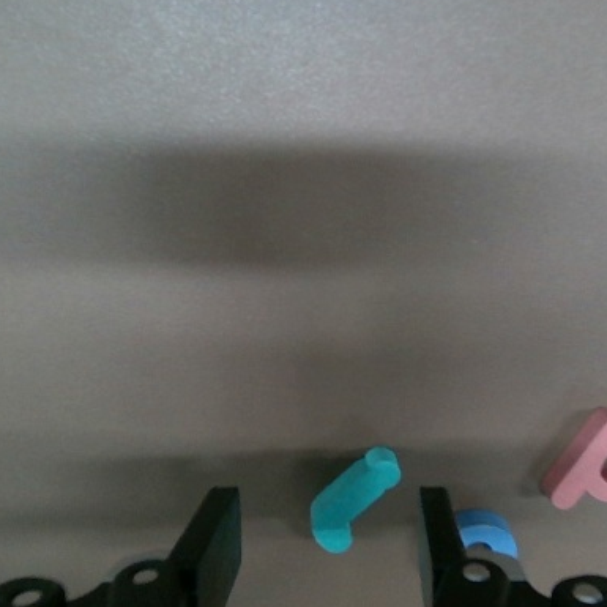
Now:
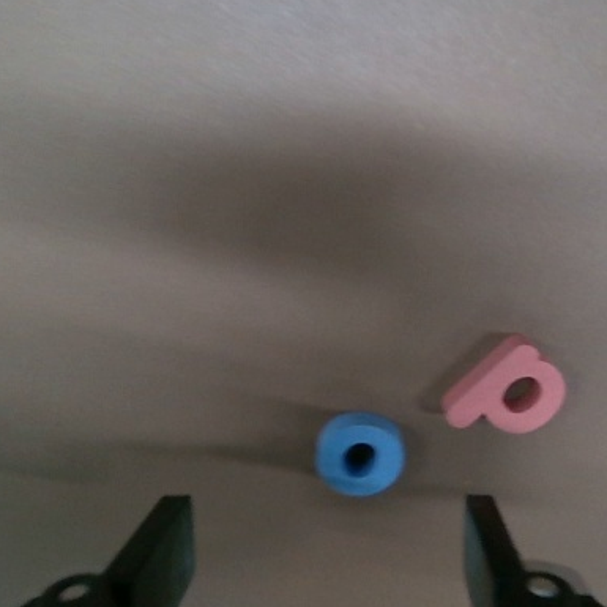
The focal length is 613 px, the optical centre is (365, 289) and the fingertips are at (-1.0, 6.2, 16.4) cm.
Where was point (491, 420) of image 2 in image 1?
[593, 495]
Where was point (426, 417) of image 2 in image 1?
[531, 503]
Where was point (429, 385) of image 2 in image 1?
[528, 470]
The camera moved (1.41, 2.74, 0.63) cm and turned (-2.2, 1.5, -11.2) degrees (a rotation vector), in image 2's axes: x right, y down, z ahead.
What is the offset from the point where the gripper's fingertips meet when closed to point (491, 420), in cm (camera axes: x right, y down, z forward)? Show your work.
In image 1: (593, 495)
Lens distortion: small
Without the rotation = (593, 495) rotated by (2.2, -1.5, 11.2) degrees = (531, 505)
Disparity in y = 505 - 420 = 85 px
Pixels from centre = 505 - 289 = 216 px
Depth = (focal length * move down - pixels from centre * move ahead) / disparity = (613 * 2.74 - 216 * 0.63) / 85 = (1679.62 - 136.08) / 85 = 1543.54 / 85 = 18.2 cm
Right of the camera = (x - centre x) * depth / focal length = (491 - 365) * 18.2 / 613 = 3.7 cm
Down from the camera = (y - centre y) * depth / focal length = (420 - 289) * 18.2 / 613 = 3.9 cm
From the fingertips = (right, down, depth) - fingertips = (3.7, 3.9, 18.2) - (-1.0, 6.2, 16.4) = (4.7, -2.3, 1.8) cm
Between the fingers? no
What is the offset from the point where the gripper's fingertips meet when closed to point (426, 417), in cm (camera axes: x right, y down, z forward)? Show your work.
In image 1: (531, 503)
Lens distortion: small
Without the rotation = (531, 503) rotated by (2.2, -1.5, 11.2) degrees = (470, 502)
Disparity in y = 502 - 417 = 85 px
Pixels from centre = 502 - 289 = 213 px
Depth = (focal length * move down - pixels from centre * move ahead) / disparity = (613 * 2.74 - 213 * 0.63) / 85 = (1679.62 - 134.19) / 85 = 1545.43 / 85 = 18.2 cm
Right of the camera = (x - centre x) * depth / focal length = (426 - 365) * 18.2 / 613 = 1.8 cm
Down from the camera = (y - centre y) * depth / focal length = (417 - 289) * 18.2 / 613 = 3.8 cm
From the fingertips = (right, down, depth) - fingertips = (1.8, 3.8, 18.2) - (-1.0, 6.2, 16.4) = (2.8, -2.4, 1.8) cm
Between the fingers? no
